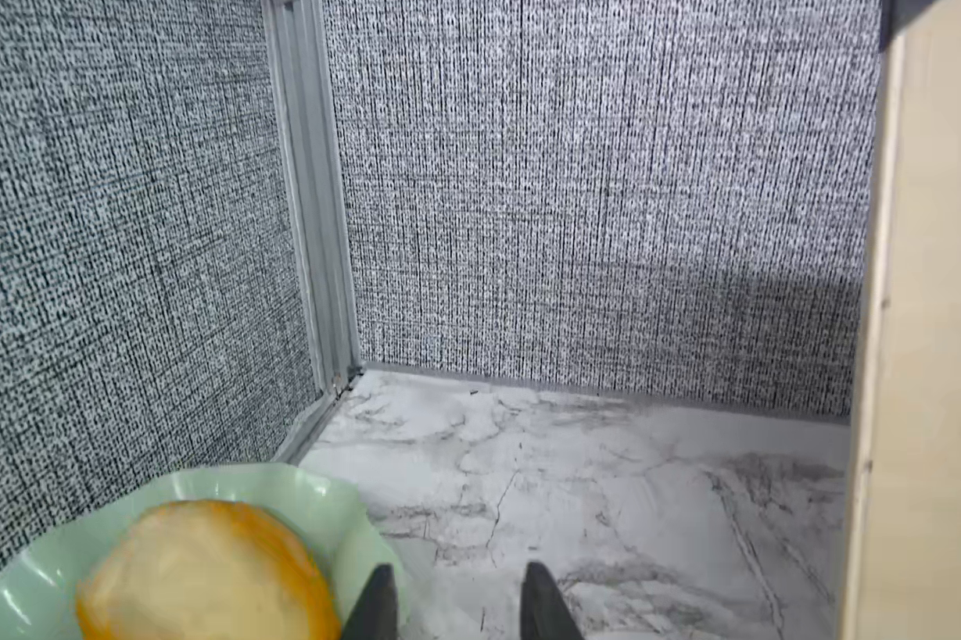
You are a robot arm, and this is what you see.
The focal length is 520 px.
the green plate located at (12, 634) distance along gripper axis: 10.4 centimetres
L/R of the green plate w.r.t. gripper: left
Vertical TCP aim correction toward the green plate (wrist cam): down
